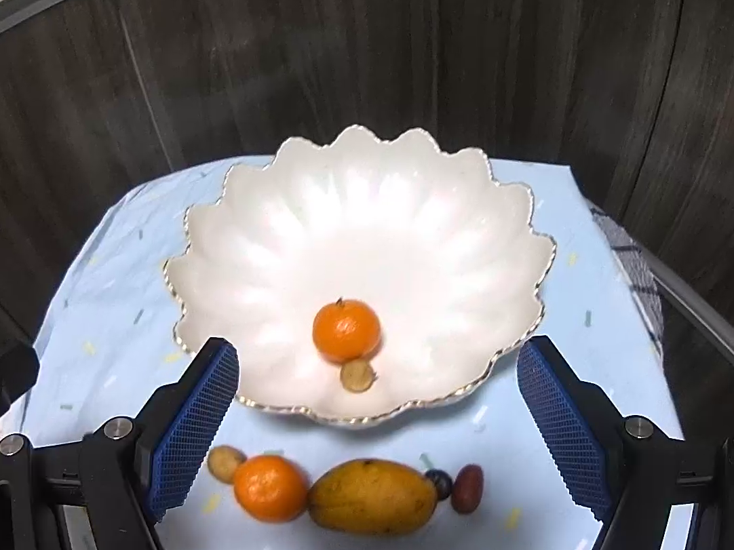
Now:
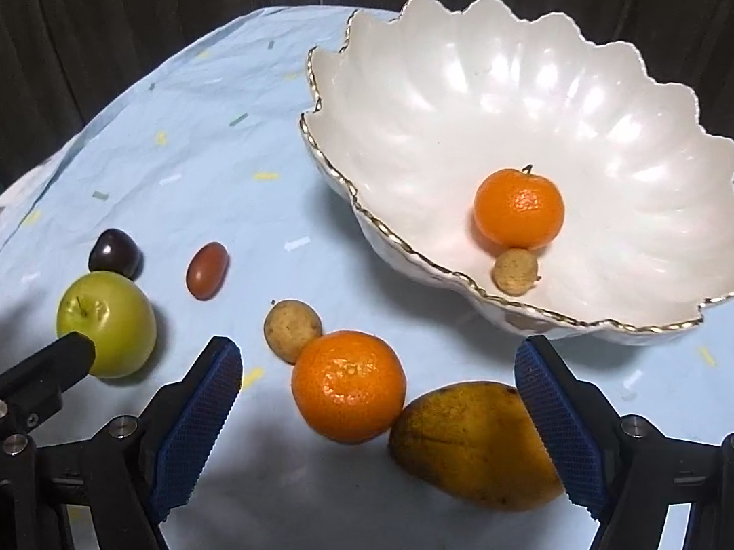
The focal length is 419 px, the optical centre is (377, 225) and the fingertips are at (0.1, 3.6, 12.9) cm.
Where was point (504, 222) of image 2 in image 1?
[335, 347]
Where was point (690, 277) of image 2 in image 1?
[499, 326]
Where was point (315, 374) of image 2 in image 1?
[246, 486]
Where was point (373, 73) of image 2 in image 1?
[218, 252]
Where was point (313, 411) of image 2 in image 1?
[253, 508]
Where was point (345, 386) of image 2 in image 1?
[266, 489]
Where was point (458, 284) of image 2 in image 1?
[302, 413]
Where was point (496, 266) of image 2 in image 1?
[340, 378]
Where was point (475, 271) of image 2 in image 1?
[330, 384]
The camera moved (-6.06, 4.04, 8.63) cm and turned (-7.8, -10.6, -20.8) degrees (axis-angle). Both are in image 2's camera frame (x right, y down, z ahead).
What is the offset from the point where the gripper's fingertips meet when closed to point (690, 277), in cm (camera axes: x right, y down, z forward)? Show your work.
Match in image 1: (499, 326)
Lens distortion: too large to triangulate
Depth ≈ 18.1 cm
Right of the camera ≈ 17.2 cm
Down from the camera ≈ 2.8 cm
Offset = (right, down, depth) - fingertips = (17.2, 2.8, 18.1) - (0.1, 3.6, 12.9) = (17.1, -0.8, 5.2) cm
Would the fingertips close on that exact spot? no
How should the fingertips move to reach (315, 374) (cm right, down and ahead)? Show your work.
Match in image 1: (246, 486)
Lens distortion: too large to triangulate
Depth ≈ 15.0 cm
Right of the camera ≈ -2.3 cm
Down from the camera ≈ 5.6 cm
Offset = (right, down, depth) - fingertips = (-2.3, 5.6, 15.0) - (0.1, 3.6, 12.9) = (-2.4, 2.0, 2.1) cm
Would the fingertips close on that exact spot? no
